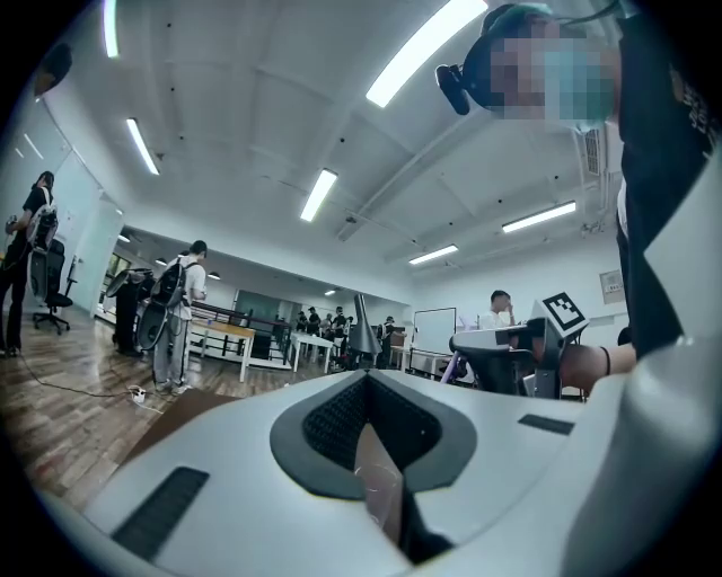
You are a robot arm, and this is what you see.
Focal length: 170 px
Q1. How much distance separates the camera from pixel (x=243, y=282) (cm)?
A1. 541

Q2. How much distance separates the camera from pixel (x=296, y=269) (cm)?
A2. 379

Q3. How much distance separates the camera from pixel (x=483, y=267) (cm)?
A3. 384

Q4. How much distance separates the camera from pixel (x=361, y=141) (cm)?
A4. 209

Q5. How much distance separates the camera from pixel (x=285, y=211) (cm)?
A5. 377

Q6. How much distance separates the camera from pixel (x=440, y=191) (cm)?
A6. 261

